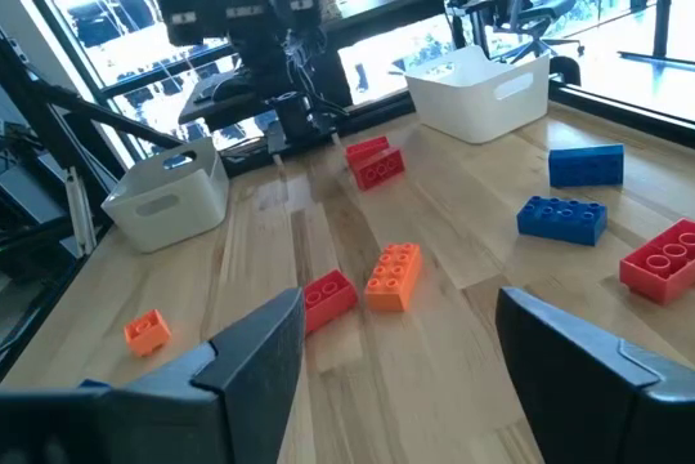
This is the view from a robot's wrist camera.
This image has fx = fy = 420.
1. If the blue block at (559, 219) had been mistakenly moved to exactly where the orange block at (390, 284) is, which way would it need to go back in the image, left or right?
right
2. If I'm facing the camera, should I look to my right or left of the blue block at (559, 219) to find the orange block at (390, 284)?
right
